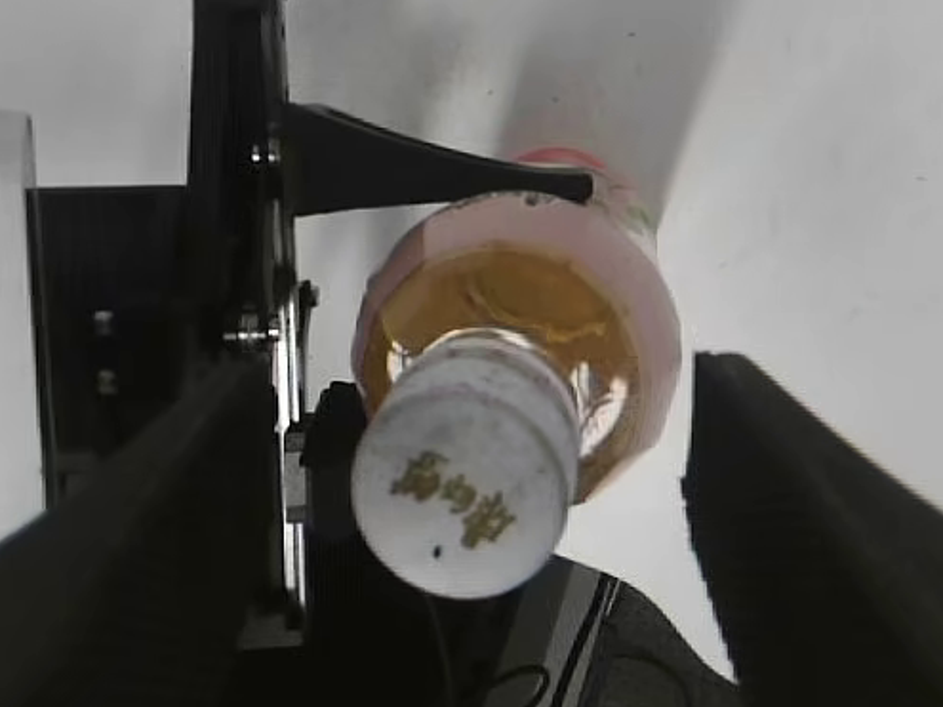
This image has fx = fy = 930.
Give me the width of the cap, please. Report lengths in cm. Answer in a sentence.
I'd put it at 2.8 cm.
